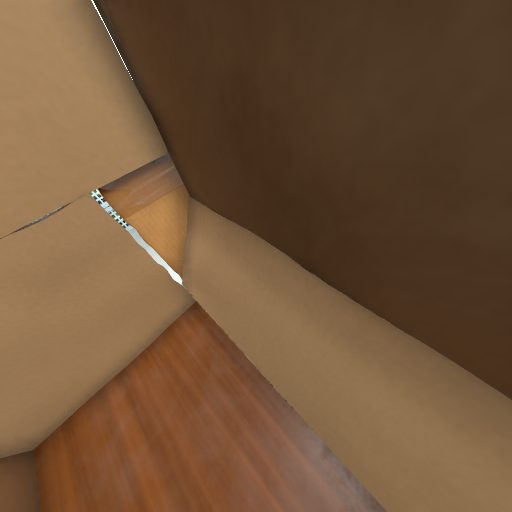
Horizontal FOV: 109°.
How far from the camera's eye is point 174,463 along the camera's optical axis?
278 mm

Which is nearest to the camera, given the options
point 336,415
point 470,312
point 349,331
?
point 470,312

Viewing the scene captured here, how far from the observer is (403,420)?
0.155 metres

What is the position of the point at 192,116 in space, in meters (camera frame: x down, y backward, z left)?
(-0.117, -0.152, 0.053)

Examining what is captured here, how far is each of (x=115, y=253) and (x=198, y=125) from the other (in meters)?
0.200

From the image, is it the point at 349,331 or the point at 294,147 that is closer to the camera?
the point at 294,147

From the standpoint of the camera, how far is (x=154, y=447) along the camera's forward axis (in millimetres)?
291

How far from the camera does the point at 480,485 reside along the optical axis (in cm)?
13.2

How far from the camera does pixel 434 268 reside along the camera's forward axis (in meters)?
0.092

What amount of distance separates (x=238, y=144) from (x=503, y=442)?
0.272 metres

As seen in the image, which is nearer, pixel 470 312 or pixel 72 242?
pixel 470 312

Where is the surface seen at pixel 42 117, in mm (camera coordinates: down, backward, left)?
(-115, -150, 178)

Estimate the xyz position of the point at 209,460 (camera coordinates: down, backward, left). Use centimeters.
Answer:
(31.1, -27.5, 7.1)

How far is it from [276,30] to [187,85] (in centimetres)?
8.7

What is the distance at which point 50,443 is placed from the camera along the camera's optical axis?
12.27 inches

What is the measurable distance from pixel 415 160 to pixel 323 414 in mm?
259

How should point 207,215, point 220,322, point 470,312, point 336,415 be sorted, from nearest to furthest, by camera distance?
point 470,312 < point 336,415 < point 207,215 < point 220,322

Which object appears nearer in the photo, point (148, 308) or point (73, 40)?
point (73, 40)

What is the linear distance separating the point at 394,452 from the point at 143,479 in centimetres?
35.2

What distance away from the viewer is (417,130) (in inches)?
2.57

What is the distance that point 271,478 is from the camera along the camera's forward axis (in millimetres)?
256

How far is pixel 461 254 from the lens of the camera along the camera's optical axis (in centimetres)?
8.0

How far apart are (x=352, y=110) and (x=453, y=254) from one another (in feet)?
0.257
